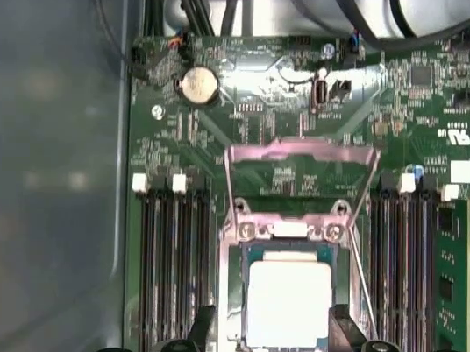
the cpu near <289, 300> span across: 44 millimetres.
